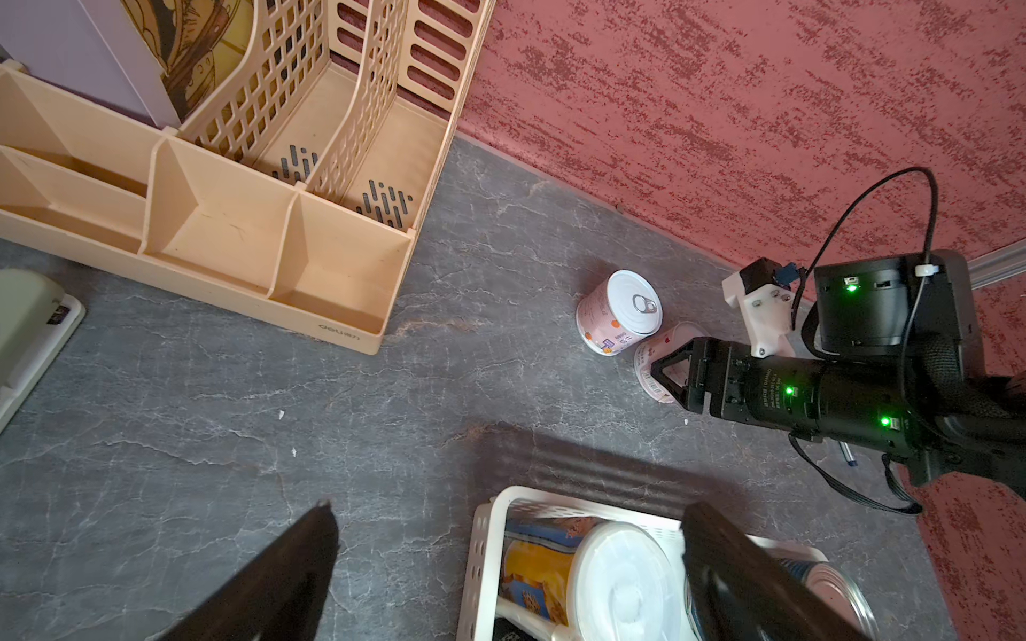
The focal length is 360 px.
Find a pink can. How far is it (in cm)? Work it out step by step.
Pixel: (621, 310)
Endpoints: (586, 341), (652, 288)
Span in the image = √((652 − 586)² + (341 − 288)²) = 85 px
Real span ≈ 9.6 cm
Depth = focal length × real span / span in the image = 360 × 9.6 / 85 = 40.7 cm
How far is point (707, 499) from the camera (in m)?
0.408
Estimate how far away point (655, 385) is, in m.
0.420
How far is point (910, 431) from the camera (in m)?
0.224
